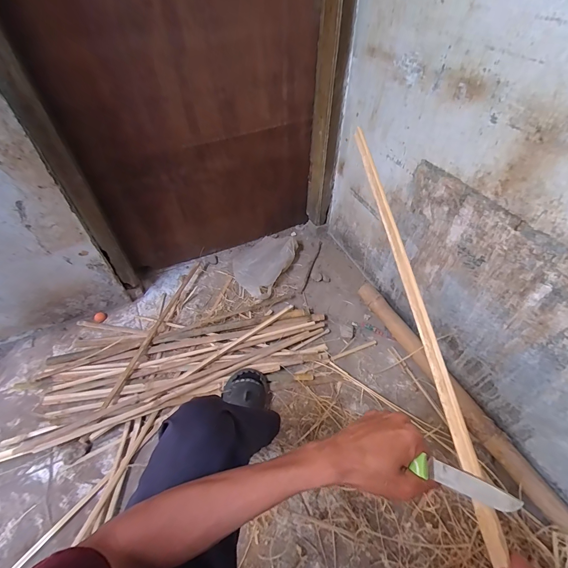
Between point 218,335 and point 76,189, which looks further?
point 218,335

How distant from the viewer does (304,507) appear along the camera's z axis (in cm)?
86.0

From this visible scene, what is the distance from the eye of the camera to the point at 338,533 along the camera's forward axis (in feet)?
2.695

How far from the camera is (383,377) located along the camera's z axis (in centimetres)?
108.0

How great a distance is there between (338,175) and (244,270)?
0.553 metres

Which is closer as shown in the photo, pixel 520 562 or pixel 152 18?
pixel 520 562

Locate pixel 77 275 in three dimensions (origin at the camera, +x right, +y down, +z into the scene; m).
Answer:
(-0.727, -0.032, 1.120)

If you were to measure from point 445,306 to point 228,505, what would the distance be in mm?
867

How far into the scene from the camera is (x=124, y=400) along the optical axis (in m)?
1.002

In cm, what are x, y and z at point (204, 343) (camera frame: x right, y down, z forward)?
(-28.7, 21.4, 114.8)

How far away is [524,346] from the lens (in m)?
0.781

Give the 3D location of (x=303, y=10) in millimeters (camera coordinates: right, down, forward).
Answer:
(60, -840, 948)

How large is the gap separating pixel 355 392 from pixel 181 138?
100.9cm

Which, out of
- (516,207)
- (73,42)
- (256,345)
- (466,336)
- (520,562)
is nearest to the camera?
(520,562)

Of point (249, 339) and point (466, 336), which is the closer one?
point (466, 336)

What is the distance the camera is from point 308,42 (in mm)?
1025

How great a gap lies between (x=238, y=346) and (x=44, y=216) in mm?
712

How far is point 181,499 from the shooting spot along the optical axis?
36.8 centimetres

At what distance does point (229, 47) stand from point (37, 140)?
593 millimetres

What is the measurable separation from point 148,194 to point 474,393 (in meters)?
1.284

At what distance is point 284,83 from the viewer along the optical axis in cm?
108.2

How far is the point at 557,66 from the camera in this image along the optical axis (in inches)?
21.14

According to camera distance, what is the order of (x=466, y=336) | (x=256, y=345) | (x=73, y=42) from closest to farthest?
(x=73, y=42), (x=466, y=336), (x=256, y=345)
